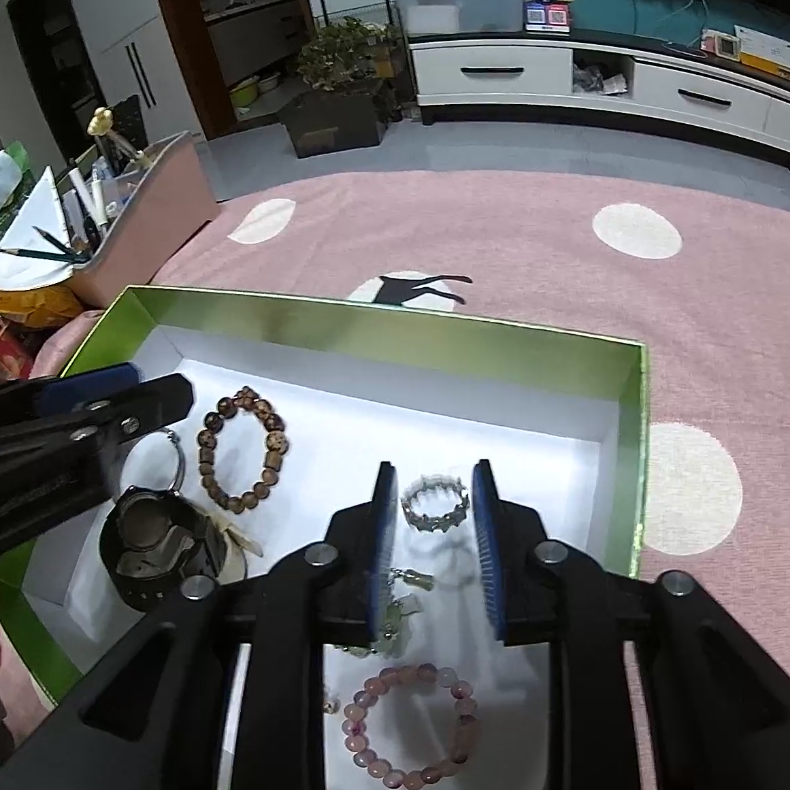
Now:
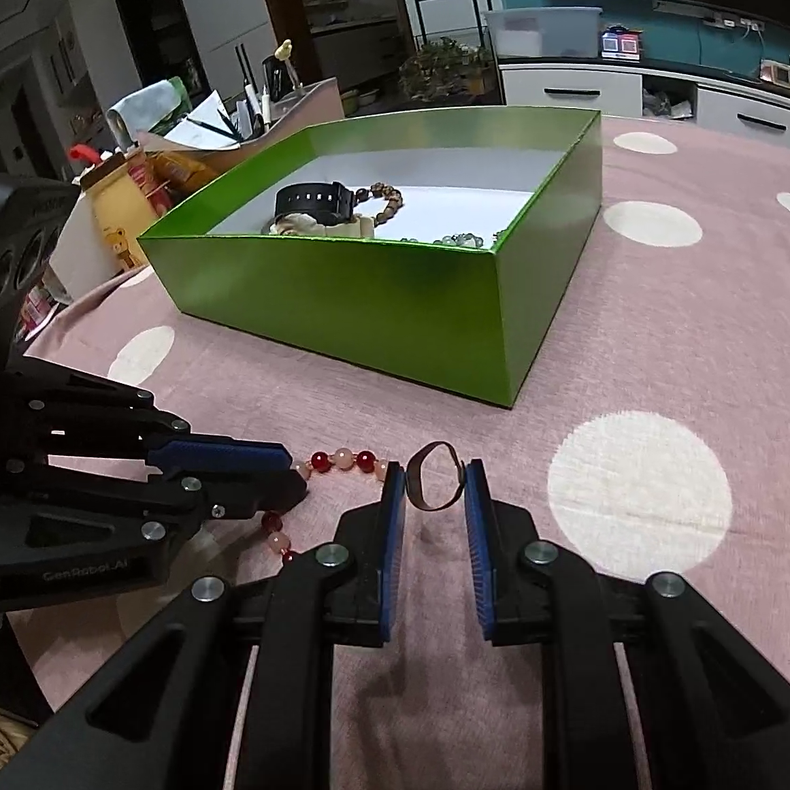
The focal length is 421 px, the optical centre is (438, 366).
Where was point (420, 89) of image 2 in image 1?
[322, 76]
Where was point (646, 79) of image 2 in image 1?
[576, 53]
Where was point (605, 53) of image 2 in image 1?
[530, 26]
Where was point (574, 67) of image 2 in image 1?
[495, 43]
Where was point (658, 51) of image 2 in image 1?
[589, 21]
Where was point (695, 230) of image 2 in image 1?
[733, 492]
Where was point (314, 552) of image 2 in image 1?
on the gripper
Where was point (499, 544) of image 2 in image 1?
on the gripper
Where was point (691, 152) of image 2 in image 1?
[702, 249]
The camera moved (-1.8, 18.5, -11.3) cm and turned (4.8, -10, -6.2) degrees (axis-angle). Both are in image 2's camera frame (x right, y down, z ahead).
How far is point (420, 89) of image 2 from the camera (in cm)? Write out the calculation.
In image 1: (322, 76)
Lens distortion: too large to triangulate
Depth ≈ 169.5 cm
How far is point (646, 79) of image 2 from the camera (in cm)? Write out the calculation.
In image 1: (576, 53)
Lens distortion: too large to triangulate
Depth ≈ 128.2 cm
